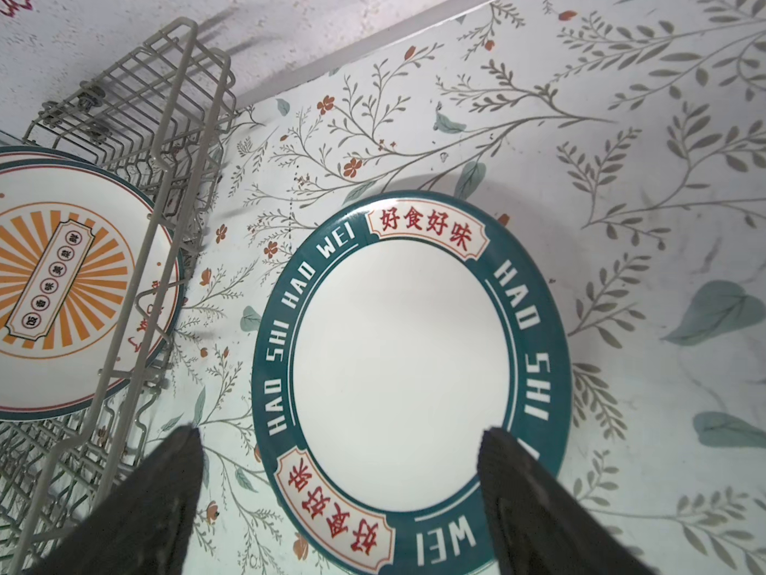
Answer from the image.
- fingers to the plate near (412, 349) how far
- 11.3 centimeters.
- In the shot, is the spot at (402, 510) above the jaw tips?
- No.
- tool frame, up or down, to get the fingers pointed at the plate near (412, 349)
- Down.
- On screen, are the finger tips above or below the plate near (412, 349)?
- Below.
